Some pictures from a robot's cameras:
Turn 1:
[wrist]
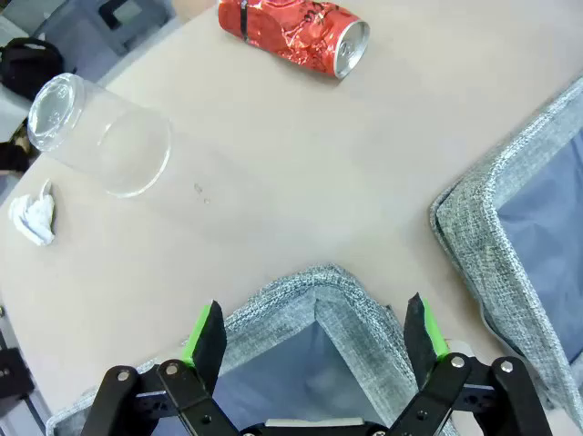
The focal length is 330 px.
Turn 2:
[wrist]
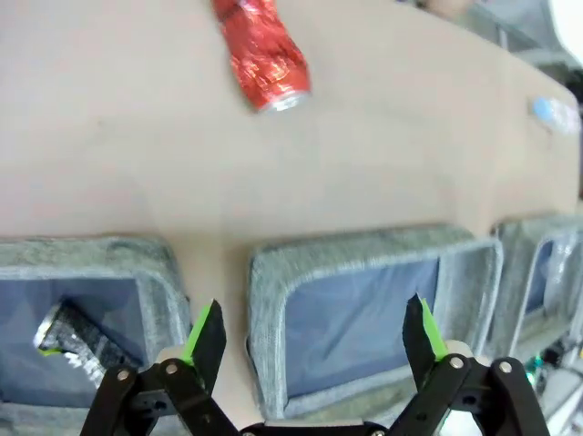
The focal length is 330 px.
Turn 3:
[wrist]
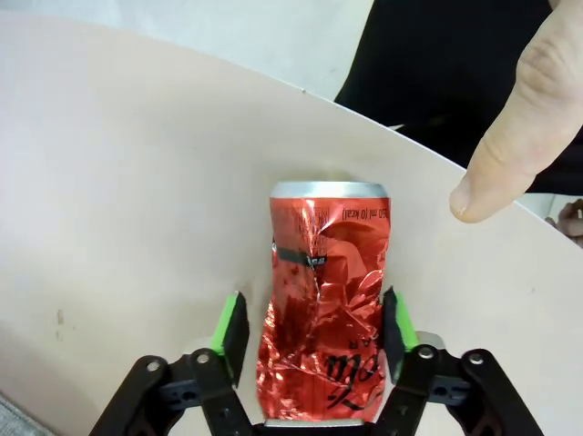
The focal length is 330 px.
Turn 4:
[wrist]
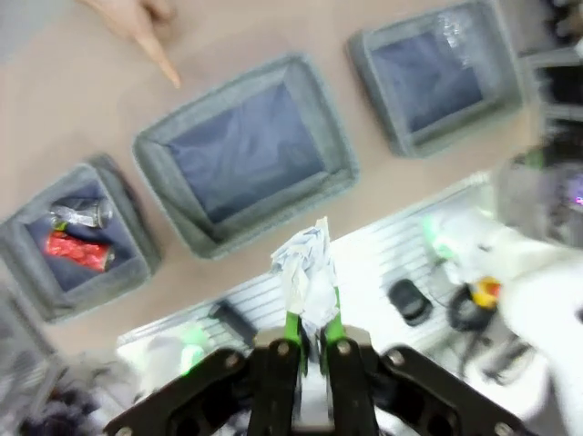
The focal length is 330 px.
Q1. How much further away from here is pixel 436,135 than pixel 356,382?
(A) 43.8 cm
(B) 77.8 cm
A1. (A) 43.8 cm

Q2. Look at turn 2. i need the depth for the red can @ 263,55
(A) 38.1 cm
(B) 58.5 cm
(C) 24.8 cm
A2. (C) 24.8 cm

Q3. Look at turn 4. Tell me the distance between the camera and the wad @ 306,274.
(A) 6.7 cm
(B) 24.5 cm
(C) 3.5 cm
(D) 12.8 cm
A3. (D) 12.8 cm

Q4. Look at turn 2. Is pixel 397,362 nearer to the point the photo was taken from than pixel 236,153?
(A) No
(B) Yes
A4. (A) No

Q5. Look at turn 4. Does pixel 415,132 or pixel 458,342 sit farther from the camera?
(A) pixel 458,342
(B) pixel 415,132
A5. (A) pixel 458,342

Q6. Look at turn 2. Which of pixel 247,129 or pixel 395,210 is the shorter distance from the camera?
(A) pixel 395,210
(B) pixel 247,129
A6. (B) pixel 247,129

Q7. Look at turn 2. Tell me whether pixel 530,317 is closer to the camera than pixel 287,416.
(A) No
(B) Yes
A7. (A) No

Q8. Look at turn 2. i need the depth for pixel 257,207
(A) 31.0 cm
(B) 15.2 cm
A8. (A) 31.0 cm

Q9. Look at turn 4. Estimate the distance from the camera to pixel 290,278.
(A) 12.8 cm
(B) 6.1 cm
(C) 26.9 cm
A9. (A) 12.8 cm

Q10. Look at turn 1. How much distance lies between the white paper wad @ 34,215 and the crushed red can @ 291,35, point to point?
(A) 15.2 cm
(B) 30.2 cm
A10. (B) 30.2 cm

